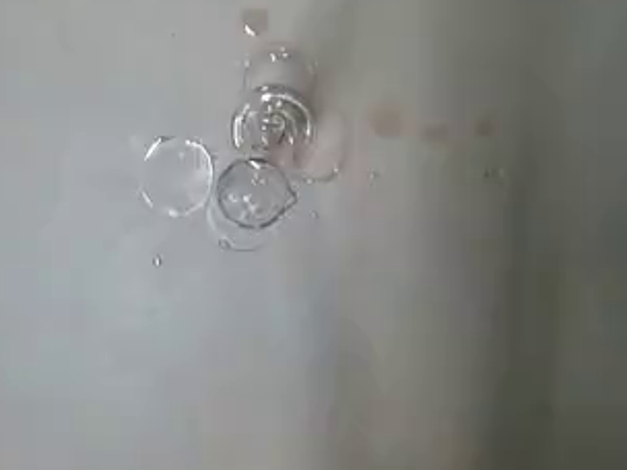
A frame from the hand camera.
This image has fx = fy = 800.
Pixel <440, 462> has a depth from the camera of 630 millimeters.
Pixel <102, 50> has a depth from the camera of 551 millimeters.
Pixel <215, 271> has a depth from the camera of 590 millimeters.
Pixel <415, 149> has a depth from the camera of 572 millimeters.
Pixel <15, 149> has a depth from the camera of 566 millimeters.
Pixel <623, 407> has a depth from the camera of 620 millimeters.
